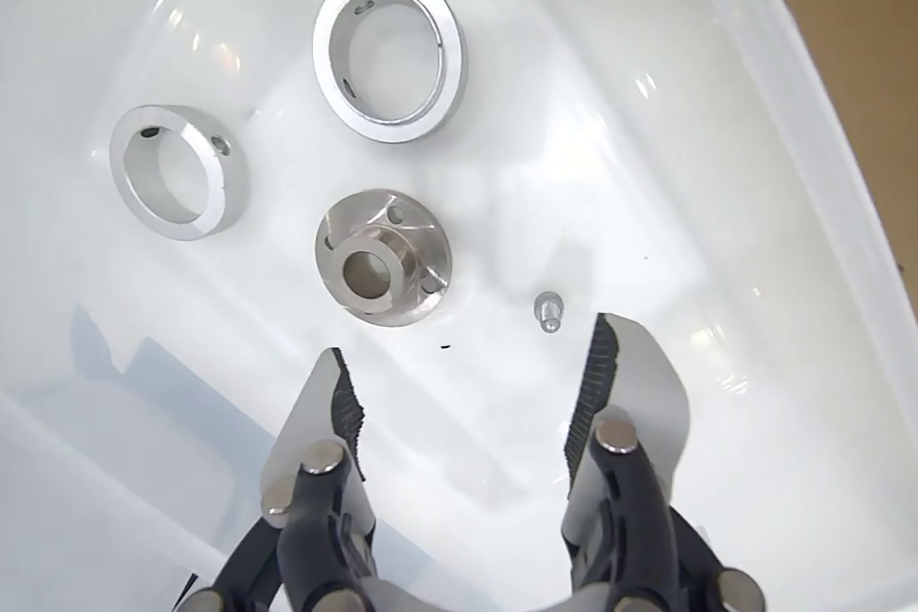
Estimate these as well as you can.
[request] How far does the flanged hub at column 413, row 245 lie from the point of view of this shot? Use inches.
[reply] ~6.1 inches.
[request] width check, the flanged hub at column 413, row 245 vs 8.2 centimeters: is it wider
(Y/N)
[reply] N.
